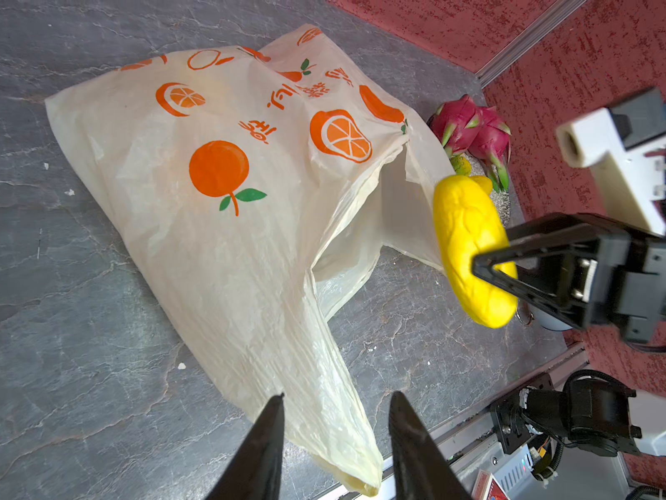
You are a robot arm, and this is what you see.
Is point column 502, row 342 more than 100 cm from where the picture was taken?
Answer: no
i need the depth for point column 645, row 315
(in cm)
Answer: Close to 17 cm.
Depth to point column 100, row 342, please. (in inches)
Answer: Depth: 10 in.
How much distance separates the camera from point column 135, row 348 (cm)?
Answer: 25 cm.
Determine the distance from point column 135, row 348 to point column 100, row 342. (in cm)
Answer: That's roughly 3 cm.
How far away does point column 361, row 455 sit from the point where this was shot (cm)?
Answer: That's 15 cm.
